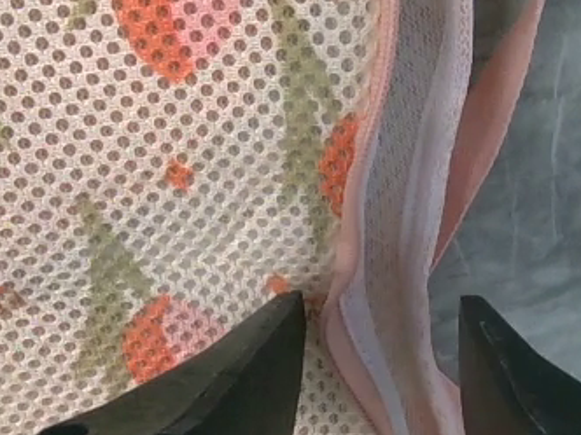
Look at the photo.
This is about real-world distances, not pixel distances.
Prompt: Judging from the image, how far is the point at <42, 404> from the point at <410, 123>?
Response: 3.8 inches

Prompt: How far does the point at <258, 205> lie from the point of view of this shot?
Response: 5.4 inches

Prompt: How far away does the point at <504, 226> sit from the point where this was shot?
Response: 6.5 inches

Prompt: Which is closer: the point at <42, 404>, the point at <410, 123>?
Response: the point at <410, 123>

